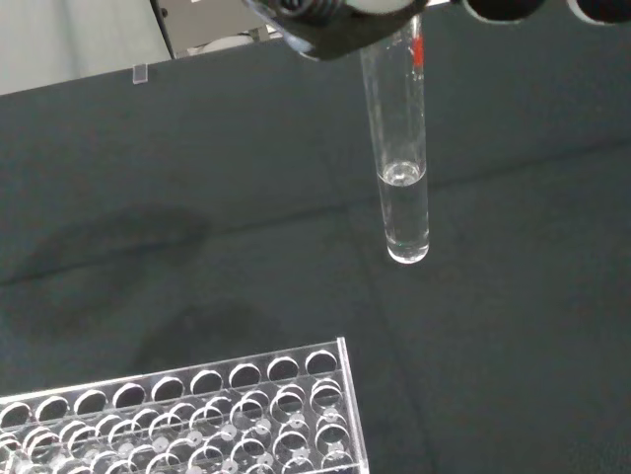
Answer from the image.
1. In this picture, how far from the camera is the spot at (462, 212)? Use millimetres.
About 555 mm
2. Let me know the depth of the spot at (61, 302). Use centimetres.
About 52.7 cm
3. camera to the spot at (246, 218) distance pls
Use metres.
About 0.577 m
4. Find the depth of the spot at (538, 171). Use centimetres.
About 58.3 cm
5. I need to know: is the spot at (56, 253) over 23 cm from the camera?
Yes
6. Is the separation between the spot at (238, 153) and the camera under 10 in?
No
